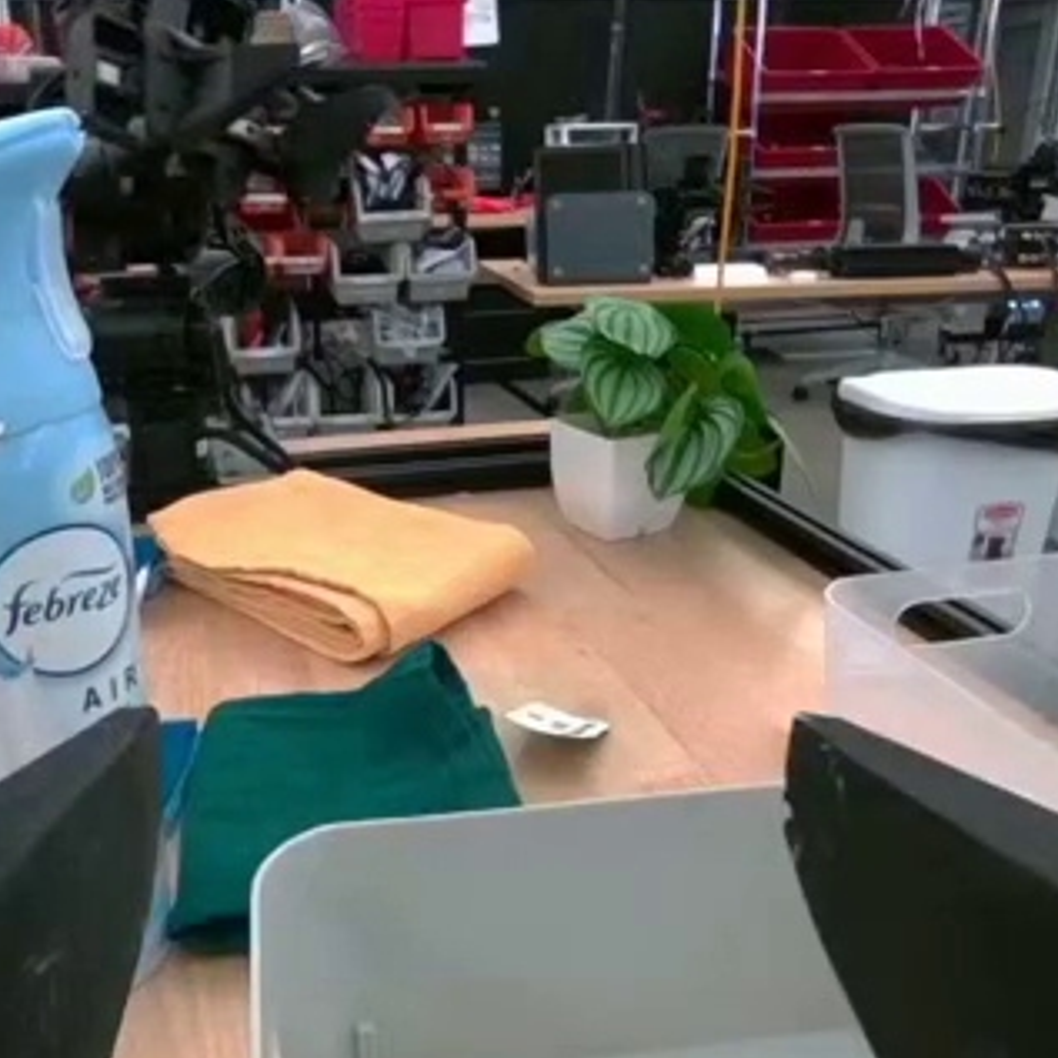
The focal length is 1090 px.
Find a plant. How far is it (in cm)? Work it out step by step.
Location: (669, 385)
Endpoints: (609, 297), (709, 486)
Apparent size = √((709 − 609)² + (486 − 297)²) = 214 px
True size ≈ 12.6 cm
Depth = focal length × true size ÷ apparent size = 1090 × 12.6 ÷ 214 = 64.2 cm
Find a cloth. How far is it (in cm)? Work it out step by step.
Location: (385, 749)
Endpoints: (182, 851), (472, 701)
Apparent size = √((472 − 182)² + (851 − 701)²) = 326 px
True size ≈ 12.4 cm
Depth = focal length × true size ÷ apparent size = 1090 × 12.4 ÷ 326 = 41.5 cm
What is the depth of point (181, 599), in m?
0.61
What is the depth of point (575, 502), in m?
0.69
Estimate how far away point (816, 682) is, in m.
0.50
